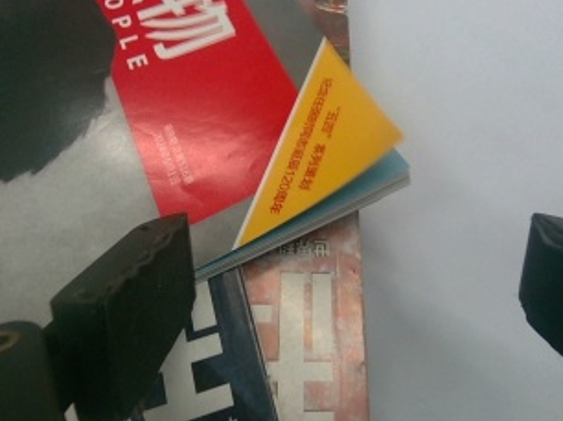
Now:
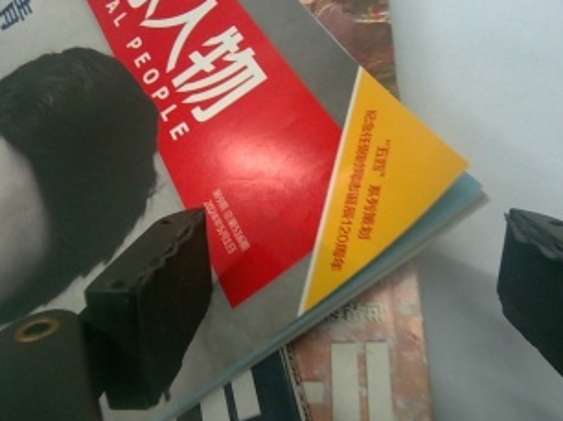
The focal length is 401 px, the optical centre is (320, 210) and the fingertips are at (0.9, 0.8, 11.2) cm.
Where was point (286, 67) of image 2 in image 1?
[255, 26]
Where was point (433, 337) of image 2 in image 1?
[368, 271]
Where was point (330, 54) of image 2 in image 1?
[298, 23]
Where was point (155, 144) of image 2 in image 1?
[109, 68]
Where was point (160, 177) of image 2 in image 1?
[110, 101]
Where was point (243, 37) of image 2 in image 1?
out of view
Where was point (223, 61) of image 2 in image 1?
[195, 9]
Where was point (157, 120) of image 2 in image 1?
[114, 46]
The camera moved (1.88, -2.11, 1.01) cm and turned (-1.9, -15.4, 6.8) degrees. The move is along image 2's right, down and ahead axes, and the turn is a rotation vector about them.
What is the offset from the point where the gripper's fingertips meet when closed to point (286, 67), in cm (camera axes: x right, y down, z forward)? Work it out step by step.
In image 1: (255, 26)
Lens distortion: small
Corrected for the turn = (255, 26) rotated by (1.9, 15.4, -6.8) degrees = (341, 15)
Parallax in x = 341 - 286 = 55 px
Pixels from centre = 341 - 320 = 21 px
Depth = (focal length * move right - pixels from centre * move ahead) / parallax = (401 * 1.88 - 21 * 1.01) / 55 = (753.88 - 21.21) / 55 = 732.67 / 55 = 13.3 cm
Right of the camera = (x - centre x) * depth / focal length = (286 - 320) * 13.3 / 401 = -1.1 cm
Down from the camera = (y - centre y) * depth / focal length = (67 - 210) * 13.3 / 401 = -4.7 cm
Offset = (right, down, depth) - fingertips = (-1.1, -4.7, 13.3) - (0.9, 0.8, 11.2) = (-2.0, -5.5, 2.1) cm
Between the fingers? no
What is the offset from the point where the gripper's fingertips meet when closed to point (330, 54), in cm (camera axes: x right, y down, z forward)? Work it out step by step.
In image 1: (298, 23)
Lens distortion: small
Corrected for the turn = (298, 23) rotated by (1.9, 15.4, -6.8) degrees = (384, 1)
Parallax in x = 384 - 330 = 54 px
Pixels from centre = 384 - 320 = 64 px
Depth = (focal length * move right - pixels from centre * move ahead) / parallax = (401 * 1.88 - 64 * 1.01) / 54 = (753.88 - 64.64) / 54 = 689.24 / 54 = 12.8 cm
Right of the camera = (x - centre x) * depth / focal length = (330 - 320) * 12.8 / 401 = 0.3 cm
Down from the camera = (y - centre y) * depth / focal length = (54 - 210) * 12.8 / 401 = -5.0 cm
Offset = (right, down, depth) - fingertips = (0.3, -5.0, 12.8) - (0.9, 0.8, 11.2) = (-0.6, -5.8, 1.6) cm
Between the fingers? no
